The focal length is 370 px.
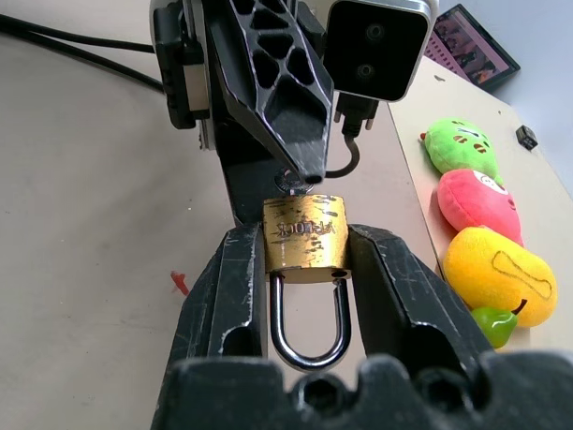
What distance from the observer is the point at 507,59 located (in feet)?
2.502

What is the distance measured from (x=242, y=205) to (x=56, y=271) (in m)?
0.100

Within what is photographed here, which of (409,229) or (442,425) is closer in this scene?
(442,425)

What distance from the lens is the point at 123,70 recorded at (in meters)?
0.261

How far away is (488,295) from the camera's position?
28.6 cm

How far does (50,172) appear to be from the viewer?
0.196m

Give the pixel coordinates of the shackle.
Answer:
(307, 318)

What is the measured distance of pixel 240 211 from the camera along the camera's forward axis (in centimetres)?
14.1

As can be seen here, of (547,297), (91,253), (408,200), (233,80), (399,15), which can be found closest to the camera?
(233,80)

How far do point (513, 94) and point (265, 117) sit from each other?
0.847 meters

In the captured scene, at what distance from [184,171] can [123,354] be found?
120 millimetres

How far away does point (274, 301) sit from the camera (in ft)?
0.307

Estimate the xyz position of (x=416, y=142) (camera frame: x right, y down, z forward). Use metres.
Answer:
(0.153, -0.085, 0.440)

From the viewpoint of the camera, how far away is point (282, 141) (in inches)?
3.61

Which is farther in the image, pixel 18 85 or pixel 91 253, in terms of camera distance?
pixel 18 85

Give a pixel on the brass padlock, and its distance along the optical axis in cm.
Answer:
[305,238], 9.5 cm

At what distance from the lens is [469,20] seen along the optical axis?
0.847 meters

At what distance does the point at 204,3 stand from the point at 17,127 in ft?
0.493

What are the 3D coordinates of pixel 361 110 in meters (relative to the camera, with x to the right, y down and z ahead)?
(0.038, -0.053, 0.187)
